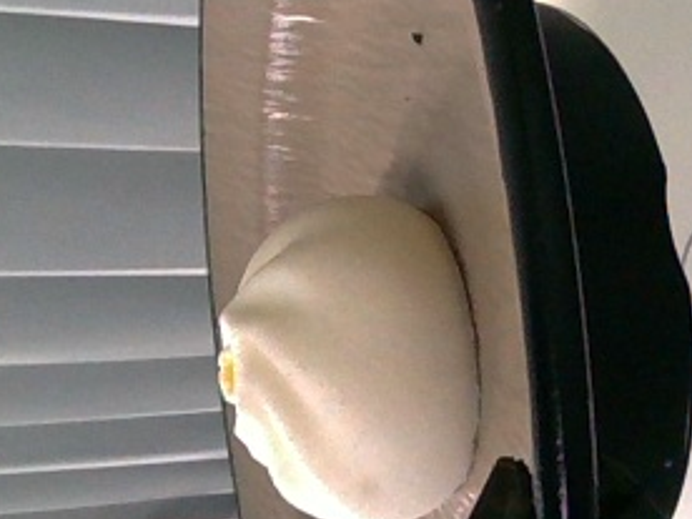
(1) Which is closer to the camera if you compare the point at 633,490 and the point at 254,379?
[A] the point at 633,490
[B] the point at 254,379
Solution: A
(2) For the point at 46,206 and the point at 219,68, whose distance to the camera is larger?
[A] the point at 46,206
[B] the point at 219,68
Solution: A
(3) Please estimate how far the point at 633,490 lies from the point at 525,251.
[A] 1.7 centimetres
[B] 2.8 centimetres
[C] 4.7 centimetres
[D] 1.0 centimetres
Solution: B
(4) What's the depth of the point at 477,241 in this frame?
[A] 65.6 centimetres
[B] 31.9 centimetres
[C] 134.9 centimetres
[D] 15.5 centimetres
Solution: D
